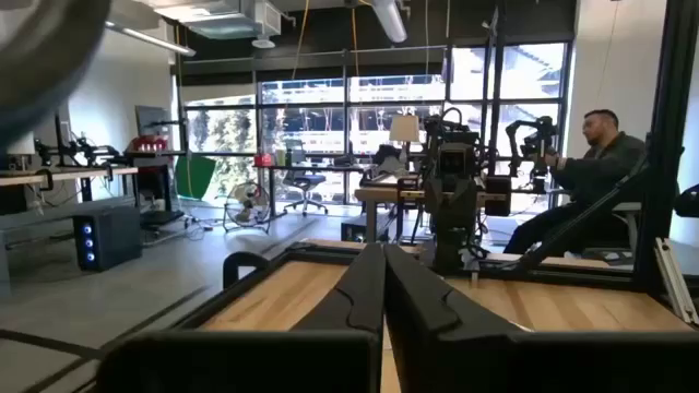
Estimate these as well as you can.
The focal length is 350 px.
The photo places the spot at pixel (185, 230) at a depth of 13.8 feet.
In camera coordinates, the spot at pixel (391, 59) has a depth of 14.4 feet.
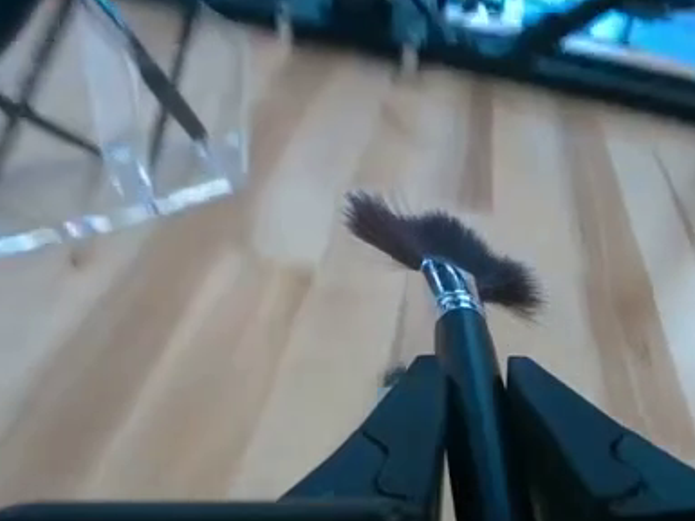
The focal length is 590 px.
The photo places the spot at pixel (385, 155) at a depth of 1.3 feet.
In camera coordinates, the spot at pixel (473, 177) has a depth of 1.2 feet.
